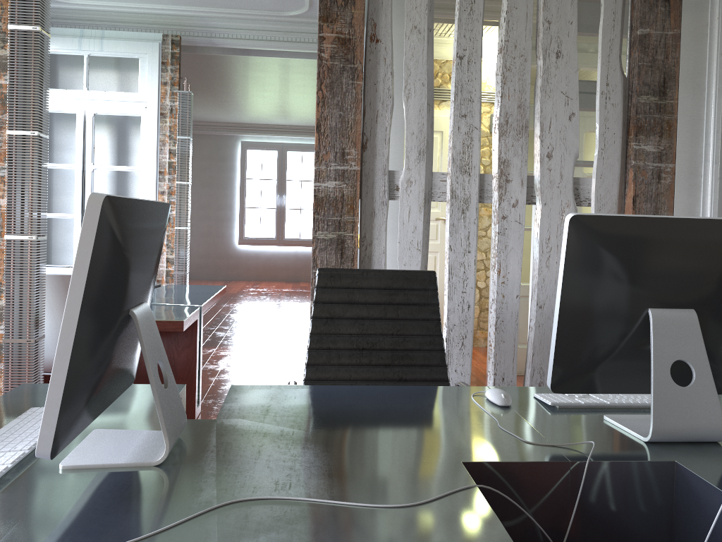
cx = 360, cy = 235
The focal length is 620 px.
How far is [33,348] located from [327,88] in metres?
1.50

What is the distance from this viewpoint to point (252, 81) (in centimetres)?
823

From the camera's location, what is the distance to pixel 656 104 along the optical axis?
2521 millimetres

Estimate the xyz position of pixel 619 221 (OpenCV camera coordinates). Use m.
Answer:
(0.56, -0.03, 1.36)

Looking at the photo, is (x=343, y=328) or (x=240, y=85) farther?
(x=240, y=85)

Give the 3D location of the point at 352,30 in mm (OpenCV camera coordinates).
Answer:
(-34, -790, 2404)

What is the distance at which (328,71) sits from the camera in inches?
94.5

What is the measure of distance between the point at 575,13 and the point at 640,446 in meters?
1.83

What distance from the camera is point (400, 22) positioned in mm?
2730

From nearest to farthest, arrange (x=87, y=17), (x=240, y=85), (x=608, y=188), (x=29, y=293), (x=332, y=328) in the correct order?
(x=332, y=328), (x=29, y=293), (x=608, y=188), (x=87, y=17), (x=240, y=85)

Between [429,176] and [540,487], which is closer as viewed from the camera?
[540,487]

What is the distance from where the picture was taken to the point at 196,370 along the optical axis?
361 cm

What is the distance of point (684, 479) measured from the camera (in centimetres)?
120

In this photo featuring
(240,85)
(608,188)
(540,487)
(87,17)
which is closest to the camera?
(540,487)

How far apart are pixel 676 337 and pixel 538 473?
0.45 meters

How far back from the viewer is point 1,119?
238 cm

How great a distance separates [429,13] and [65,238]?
4558 millimetres

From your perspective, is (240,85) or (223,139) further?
(223,139)

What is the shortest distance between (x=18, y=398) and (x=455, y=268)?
1.59 metres

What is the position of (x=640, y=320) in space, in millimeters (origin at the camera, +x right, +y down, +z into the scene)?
(622, 187, 1389)

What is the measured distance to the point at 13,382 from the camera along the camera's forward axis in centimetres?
240

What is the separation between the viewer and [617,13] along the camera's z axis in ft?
8.34

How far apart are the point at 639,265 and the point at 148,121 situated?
4902mm
